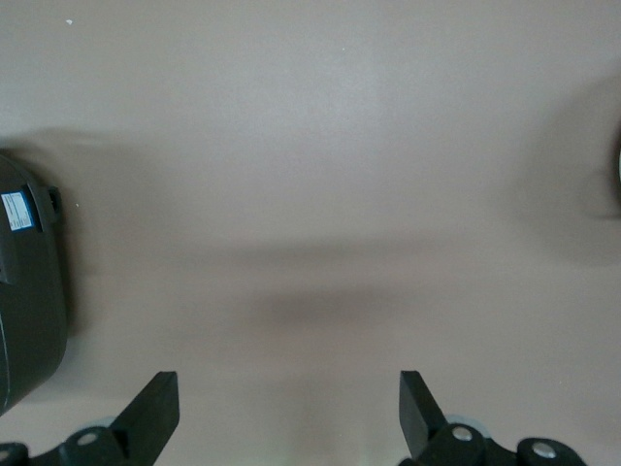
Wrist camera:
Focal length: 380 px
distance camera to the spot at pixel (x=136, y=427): 11.6 centimeters
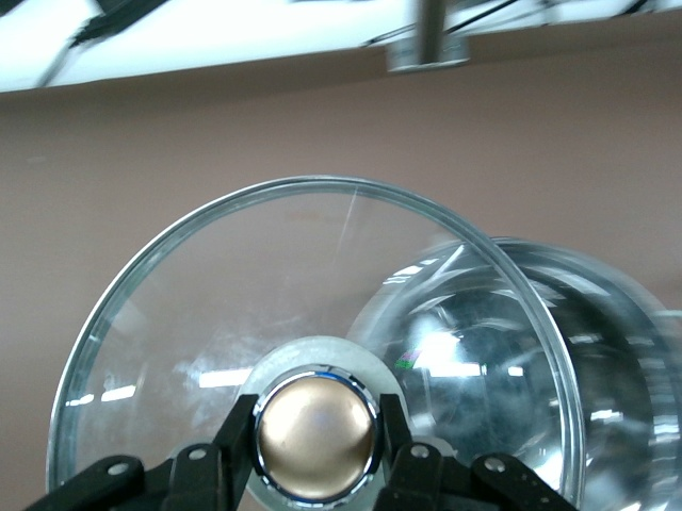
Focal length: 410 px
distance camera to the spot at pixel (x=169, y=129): 51.0 centimeters
